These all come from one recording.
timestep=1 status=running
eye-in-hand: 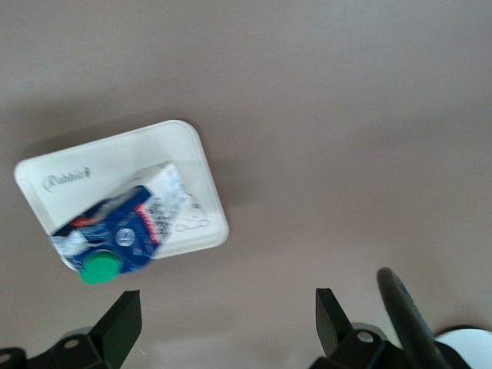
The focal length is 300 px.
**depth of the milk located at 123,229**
around 11.4 inches

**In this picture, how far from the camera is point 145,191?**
around 13.5 inches

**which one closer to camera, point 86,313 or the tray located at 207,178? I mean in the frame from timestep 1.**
the tray located at 207,178

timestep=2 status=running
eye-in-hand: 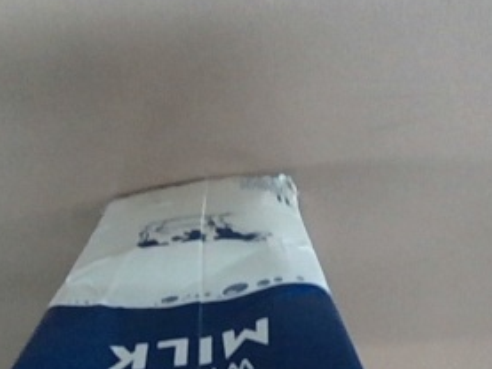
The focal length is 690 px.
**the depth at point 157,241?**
around 8.2 inches

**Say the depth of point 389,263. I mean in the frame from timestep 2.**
around 10.6 inches

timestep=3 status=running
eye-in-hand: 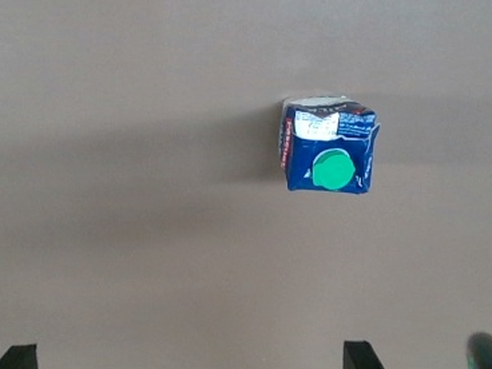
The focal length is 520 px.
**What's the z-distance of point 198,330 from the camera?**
around 26.9 inches

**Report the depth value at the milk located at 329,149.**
around 17.5 inches

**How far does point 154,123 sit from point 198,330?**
around 10.9 inches

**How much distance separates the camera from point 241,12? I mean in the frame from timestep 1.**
around 14.7 inches

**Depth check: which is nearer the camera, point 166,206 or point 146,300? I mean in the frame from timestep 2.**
point 146,300

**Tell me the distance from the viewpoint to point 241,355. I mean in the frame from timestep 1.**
around 24.4 inches

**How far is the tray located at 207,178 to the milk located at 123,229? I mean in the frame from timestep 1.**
around 7.3 inches

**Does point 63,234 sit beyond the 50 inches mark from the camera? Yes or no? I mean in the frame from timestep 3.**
no

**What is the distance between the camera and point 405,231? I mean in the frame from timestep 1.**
around 19.3 inches

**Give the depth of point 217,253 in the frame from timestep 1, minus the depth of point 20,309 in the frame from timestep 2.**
9.9 inches

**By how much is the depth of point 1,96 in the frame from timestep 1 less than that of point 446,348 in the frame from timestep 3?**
9.7 inches

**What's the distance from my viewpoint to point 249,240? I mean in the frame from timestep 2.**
around 8.0 inches

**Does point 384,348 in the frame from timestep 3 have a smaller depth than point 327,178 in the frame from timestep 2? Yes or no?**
no

